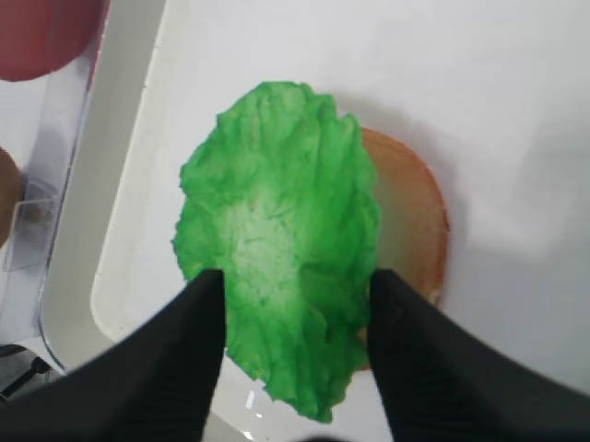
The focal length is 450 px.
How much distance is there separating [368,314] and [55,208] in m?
0.208

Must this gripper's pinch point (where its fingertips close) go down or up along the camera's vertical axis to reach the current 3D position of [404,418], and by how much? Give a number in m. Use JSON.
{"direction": "down", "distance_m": 0.017}

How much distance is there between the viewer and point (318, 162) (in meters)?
0.116

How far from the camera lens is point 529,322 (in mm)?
163

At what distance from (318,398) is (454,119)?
111 mm

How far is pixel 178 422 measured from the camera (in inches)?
3.12

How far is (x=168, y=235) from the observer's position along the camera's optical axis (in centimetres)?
23.0

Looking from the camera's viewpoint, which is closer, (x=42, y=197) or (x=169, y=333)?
(x=169, y=333)

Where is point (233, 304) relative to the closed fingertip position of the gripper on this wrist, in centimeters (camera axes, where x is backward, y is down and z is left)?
(0.0, 0.1, 1.7)

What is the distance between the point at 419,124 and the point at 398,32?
0.120ft

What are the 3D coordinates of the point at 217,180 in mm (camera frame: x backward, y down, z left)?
(-126, -7, 23)

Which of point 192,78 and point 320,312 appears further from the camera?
point 192,78

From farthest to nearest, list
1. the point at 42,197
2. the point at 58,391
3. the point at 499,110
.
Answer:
the point at 42,197
the point at 499,110
the point at 58,391

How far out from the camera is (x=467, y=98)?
0.165 m

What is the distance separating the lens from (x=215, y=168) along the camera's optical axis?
12.7 cm

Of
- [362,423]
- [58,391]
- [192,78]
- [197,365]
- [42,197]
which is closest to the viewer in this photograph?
[58,391]

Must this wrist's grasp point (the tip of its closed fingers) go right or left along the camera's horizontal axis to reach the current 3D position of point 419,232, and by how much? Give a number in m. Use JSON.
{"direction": "right", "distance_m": 0.044}

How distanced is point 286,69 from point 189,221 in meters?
0.094

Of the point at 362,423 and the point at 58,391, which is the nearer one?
the point at 58,391

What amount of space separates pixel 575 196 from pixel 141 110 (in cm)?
19.6

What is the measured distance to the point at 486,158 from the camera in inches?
6.47

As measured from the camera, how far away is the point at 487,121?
16.3 cm

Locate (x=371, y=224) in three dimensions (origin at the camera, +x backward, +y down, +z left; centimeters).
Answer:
(-11.7, 0.4, -1.9)

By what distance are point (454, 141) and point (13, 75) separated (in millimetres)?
190

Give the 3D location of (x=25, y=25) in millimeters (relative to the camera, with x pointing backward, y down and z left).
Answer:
(-194, -78, 117)

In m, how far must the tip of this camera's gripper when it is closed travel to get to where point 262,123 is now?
0.049

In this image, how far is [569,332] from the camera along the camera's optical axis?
0.518 feet
